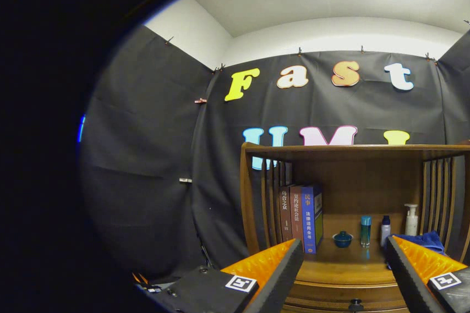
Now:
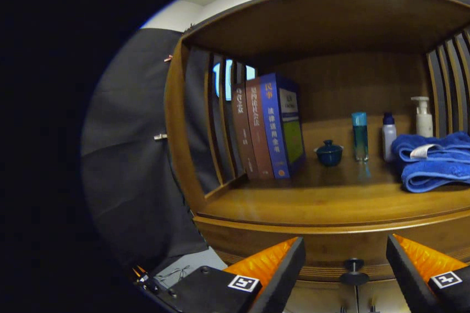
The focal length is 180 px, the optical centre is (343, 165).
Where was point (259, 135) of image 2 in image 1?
[298, 227]
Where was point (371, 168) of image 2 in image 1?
[370, 251]
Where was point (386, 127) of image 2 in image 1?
[383, 226]
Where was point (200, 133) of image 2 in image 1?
[224, 190]
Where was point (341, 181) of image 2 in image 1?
[349, 258]
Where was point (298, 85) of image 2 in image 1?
[323, 184]
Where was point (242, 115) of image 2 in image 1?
[285, 211]
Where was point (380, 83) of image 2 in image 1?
[384, 187]
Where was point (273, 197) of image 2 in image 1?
[310, 270]
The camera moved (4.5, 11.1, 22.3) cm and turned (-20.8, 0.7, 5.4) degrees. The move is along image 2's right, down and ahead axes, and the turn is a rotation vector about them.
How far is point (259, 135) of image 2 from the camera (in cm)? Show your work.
In image 1: (298, 227)
Lens distortion: too large to triangulate
Depth by eye ≈ 36.9 cm
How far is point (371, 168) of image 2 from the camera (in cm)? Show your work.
In image 1: (370, 251)
Lens distortion: too large to triangulate
Depth by eye ≈ 39.9 cm
